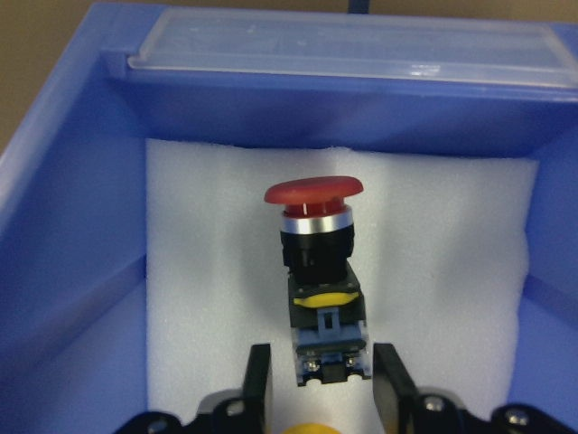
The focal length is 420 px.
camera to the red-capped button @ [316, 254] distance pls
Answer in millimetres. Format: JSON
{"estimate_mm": 159}
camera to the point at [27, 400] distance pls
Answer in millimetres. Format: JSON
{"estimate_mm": 118}
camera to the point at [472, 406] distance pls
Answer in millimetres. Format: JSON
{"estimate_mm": 209}
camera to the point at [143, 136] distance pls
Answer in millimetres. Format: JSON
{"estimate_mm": 183}
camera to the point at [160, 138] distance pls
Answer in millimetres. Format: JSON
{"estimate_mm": 188}
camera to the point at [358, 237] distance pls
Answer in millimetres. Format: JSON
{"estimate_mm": 195}
